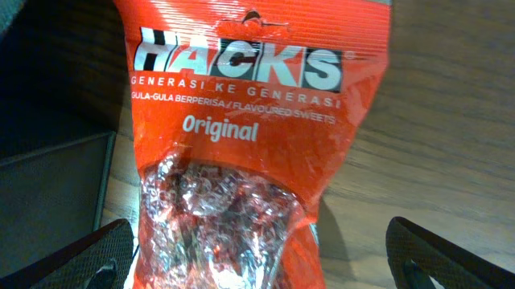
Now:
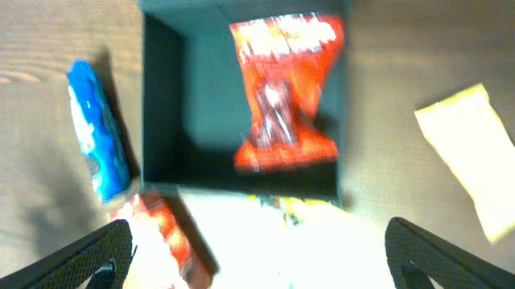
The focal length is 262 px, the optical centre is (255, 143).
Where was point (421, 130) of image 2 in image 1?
out of view
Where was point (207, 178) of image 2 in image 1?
out of view
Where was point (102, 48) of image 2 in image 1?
out of view
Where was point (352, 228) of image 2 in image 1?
out of view
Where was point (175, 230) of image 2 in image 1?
out of view
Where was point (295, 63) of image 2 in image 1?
out of view
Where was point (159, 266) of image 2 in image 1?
out of view
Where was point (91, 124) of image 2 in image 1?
out of view
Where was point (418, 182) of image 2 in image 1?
out of view
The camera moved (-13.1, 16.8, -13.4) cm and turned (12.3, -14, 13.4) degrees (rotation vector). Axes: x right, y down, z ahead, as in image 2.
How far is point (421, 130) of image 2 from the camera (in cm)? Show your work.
Match in image 1: out of view, so can't triangulate
Depth ≈ 26.8 cm
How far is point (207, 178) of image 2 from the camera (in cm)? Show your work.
Match in image 1: out of view, so can't triangulate
Depth ≈ 32.4 cm
